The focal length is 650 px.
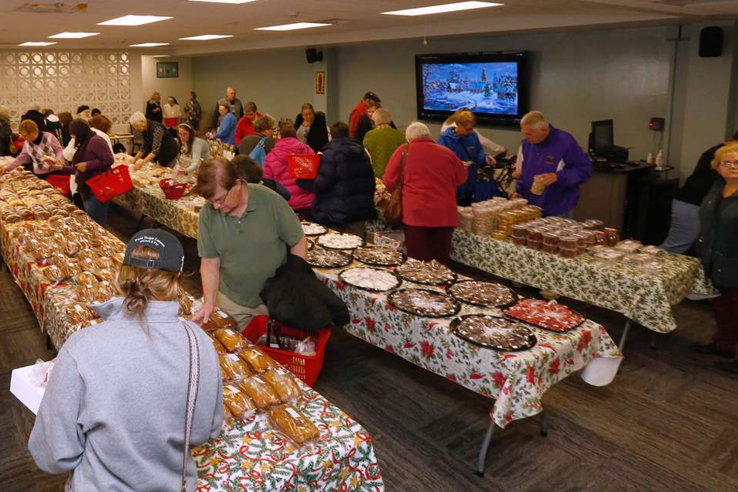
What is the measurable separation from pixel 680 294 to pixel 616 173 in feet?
10.4

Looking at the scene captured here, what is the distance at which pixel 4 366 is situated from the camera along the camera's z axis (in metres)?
4.08

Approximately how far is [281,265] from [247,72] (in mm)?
12659

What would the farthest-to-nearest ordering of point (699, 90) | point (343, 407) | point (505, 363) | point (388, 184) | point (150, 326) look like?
point (699, 90) > point (388, 184) > point (343, 407) > point (505, 363) > point (150, 326)

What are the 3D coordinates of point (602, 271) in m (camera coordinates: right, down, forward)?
(1.47, 0.16, 4.04)

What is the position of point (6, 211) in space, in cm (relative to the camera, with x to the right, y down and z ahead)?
(-284, -27, 512)

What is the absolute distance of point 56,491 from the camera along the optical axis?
2840 mm

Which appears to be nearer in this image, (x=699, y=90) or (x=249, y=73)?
(x=699, y=90)

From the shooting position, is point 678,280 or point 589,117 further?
point 589,117

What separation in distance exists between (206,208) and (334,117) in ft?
31.7

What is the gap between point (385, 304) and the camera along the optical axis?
3.39m

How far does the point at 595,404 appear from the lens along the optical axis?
365cm

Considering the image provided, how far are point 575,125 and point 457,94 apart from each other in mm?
1995

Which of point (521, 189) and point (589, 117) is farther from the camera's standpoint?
point (589, 117)

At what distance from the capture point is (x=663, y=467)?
3.06 m

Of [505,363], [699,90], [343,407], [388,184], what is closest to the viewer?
[505,363]

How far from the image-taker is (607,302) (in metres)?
4.08

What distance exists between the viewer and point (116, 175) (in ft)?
19.5

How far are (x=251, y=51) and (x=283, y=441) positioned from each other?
38.6ft

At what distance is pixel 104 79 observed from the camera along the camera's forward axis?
1460 cm

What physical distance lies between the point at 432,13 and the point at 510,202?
279 centimetres

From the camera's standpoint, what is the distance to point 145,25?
7.92 m

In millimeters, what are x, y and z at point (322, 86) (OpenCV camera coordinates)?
(-889, -3039, 12381)
